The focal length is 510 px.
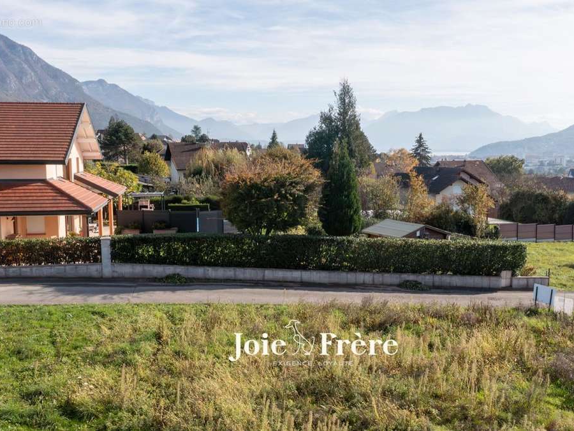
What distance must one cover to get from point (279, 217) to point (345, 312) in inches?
281

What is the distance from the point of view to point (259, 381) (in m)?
9.97

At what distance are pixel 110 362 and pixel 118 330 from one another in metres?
1.69

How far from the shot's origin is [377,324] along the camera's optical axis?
1384 cm

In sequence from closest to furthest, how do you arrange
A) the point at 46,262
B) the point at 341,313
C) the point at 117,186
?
the point at 341,313
the point at 46,262
the point at 117,186

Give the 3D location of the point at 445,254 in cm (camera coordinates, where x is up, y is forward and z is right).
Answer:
(-157, 2042, 639)

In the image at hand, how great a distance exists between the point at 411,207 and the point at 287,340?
26.8m

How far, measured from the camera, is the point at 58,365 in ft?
36.0

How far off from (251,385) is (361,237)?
12458mm

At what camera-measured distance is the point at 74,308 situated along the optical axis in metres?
14.9

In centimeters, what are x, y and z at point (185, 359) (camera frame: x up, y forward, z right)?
(-314, 1140, -222)

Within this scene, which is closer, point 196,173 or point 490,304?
point 490,304

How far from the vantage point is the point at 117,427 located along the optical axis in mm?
8743

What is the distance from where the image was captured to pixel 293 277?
2029cm

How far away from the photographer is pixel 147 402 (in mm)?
9335

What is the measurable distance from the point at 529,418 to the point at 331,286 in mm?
11503

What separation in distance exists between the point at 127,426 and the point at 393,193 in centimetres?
3203

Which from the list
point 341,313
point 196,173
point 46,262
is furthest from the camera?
point 196,173

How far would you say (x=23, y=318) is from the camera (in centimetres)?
1390

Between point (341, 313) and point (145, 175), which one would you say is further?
point (145, 175)

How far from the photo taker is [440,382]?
32.4ft

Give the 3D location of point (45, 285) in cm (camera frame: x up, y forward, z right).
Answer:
(-241, 1828, -835)

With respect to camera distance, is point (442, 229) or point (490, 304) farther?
point (442, 229)
